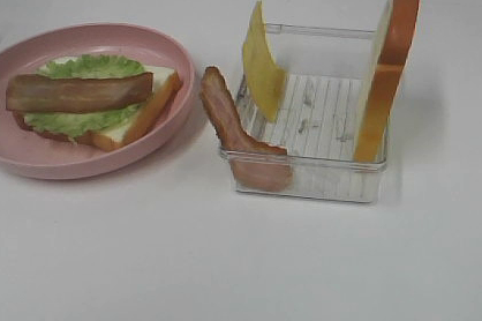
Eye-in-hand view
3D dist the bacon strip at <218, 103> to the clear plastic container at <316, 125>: 12.7 cm
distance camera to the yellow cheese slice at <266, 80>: 54.1 cm
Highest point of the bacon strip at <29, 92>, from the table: 3.8 cm
